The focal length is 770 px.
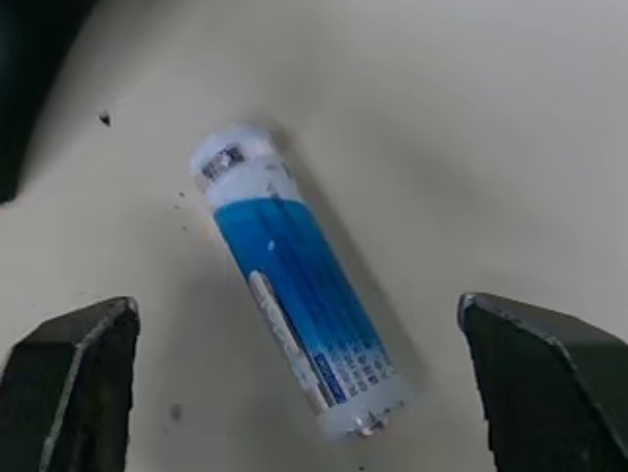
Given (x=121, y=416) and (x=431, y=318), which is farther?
(x=431, y=318)

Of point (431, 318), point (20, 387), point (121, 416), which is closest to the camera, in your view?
point (20, 387)

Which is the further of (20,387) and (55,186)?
(55,186)

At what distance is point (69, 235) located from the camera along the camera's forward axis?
0.115 meters

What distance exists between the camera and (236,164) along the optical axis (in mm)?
121

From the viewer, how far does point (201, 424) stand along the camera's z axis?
4.17 inches

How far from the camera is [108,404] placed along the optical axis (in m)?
0.085

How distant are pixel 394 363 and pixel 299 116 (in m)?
0.044

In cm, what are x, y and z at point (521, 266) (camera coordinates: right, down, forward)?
(3.2, 0.5, 12.1)

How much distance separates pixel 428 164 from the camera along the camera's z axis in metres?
0.127

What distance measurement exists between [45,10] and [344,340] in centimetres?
6.6

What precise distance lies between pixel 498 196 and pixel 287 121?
0.036 metres

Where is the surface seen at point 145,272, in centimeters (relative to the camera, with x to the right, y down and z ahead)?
(-2.6, 0.5, 11.4)

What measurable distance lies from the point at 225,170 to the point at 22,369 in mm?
57

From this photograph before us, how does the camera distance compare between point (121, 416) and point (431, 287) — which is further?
point (431, 287)

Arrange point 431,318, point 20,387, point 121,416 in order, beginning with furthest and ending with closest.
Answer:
point 431,318 > point 121,416 > point 20,387

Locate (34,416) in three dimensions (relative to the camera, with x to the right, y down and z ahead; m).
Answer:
(-0.025, 0.016, 0.064)

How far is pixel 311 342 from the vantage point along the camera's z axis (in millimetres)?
110

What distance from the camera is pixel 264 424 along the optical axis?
107 mm

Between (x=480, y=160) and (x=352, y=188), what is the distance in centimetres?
2.2

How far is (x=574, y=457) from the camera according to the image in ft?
0.236

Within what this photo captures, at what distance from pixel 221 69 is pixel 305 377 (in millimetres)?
54

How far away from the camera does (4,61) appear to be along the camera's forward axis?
4.30 inches
